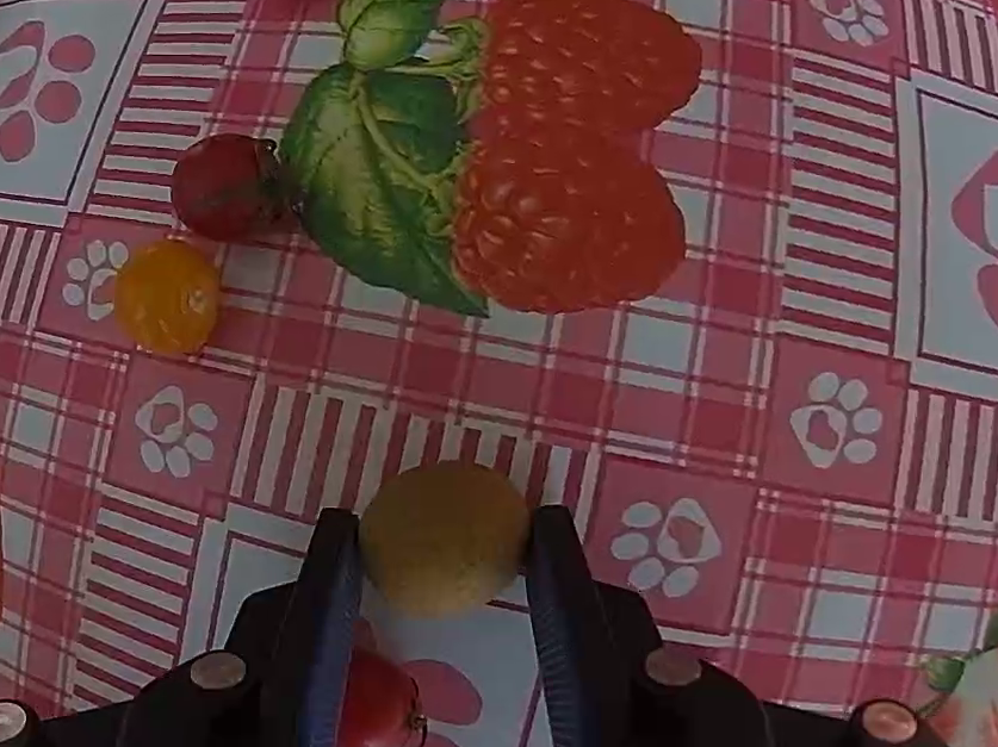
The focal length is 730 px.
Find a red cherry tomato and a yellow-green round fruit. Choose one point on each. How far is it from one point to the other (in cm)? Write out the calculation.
Red cherry tomato: pixel (380, 703), depth ≈ 11.3 cm
Yellow-green round fruit: pixel (445, 539), depth ≈ 11.1 cm
Offset in the image plane ≈ 3.2 cm
Depth offset = 11.3 − 11.1 = 0.2 cm
Total distance = √(offset in the image plane² + depth offset²) = √(3.2² + 0.2²) = 3.2 cm
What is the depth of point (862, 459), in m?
0.121
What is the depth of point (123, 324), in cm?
13.6
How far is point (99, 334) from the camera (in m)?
0.148
